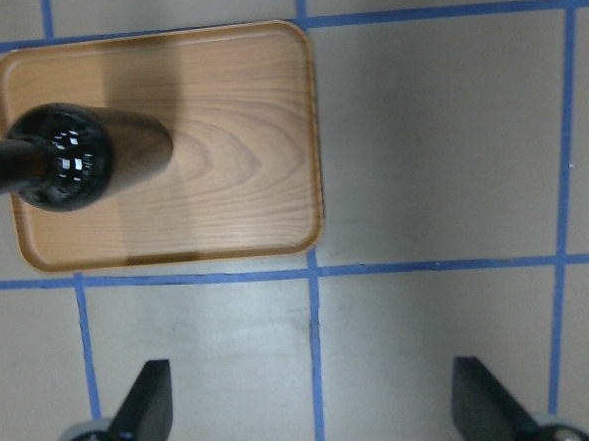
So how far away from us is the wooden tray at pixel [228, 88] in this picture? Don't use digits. Forty-four centimetres.
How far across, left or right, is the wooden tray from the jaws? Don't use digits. Left: five centimetres.
